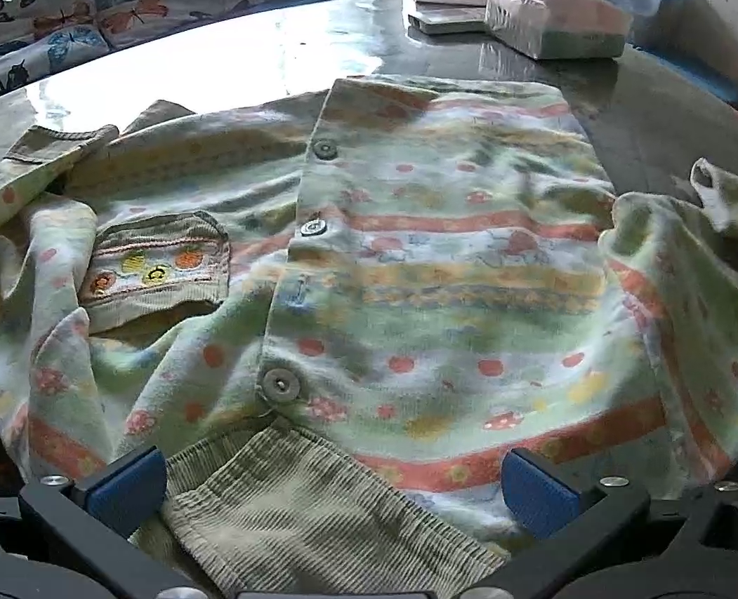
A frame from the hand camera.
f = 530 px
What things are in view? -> A patterned buttoned garment, some ribbed green cloth, a shiny tabletop, packages at the back, butterfly-print fabric and the gripper's jaws.
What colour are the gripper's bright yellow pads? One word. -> Blue
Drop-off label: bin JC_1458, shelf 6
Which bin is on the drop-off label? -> The drop-off label gives bin JC_1458.
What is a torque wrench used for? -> A torque wrench is used to tighten bolts or nuts to a set torque.
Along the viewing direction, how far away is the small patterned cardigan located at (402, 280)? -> 0.223m
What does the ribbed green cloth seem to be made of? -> Corduroy fabric
